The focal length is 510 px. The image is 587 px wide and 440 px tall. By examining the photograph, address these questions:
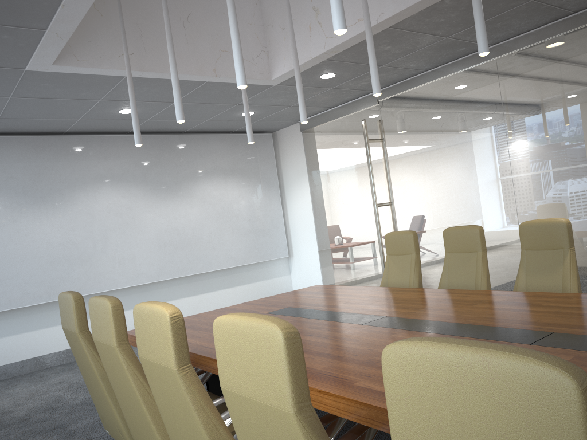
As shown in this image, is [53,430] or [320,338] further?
[53,430]

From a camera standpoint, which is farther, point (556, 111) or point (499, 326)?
point (556, 111)

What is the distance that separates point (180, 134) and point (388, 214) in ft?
12.7

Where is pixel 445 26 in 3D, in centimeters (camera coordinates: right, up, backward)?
(161, 205, -539)

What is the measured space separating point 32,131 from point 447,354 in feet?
25.8

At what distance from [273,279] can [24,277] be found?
4.46 metres

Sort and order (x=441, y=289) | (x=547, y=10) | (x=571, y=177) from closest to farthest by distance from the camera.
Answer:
(x=441, y=289) < (x=547, y=10) < (x=571, y=177)

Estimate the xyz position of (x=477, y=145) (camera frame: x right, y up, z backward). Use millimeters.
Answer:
(2418, 977, -6690)

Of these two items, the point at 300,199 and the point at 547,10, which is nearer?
the point at 547,10

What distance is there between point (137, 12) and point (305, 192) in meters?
4.95

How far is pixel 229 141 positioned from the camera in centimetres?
952

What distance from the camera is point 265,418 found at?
5.19 ft

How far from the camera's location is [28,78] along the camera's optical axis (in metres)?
5.25

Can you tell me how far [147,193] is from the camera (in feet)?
27.8

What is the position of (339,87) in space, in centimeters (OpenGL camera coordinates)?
(67, 193, -741)

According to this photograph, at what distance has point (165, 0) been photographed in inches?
167

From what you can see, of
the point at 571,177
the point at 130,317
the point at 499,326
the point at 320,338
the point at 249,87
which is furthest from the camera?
the point at 130,317

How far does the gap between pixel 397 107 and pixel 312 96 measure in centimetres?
130

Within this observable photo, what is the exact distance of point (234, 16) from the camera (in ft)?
11.3

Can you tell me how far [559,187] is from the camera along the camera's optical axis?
5908mm

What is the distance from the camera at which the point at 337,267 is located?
9160 mm

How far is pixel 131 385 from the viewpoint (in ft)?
8.98

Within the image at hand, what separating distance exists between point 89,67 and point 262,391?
4.58 meters
